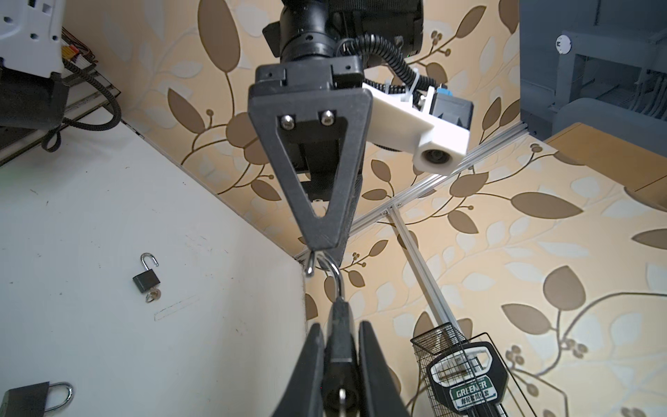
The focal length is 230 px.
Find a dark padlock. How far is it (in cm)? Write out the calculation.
Location: (147, 280)
Opposite edges: (144, 253), (148, 302)
Size in pixels = sqrt((148 - 144)**2 + (302 - 253)**2) = 49 px
Real size ~ 8.2 cm
Depth = focal length * real size / size in pixels = 230 * 8.2 / 49 = 38.5 cm
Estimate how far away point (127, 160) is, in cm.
48.2
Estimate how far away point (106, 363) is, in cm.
31.2
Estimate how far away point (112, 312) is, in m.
0.342
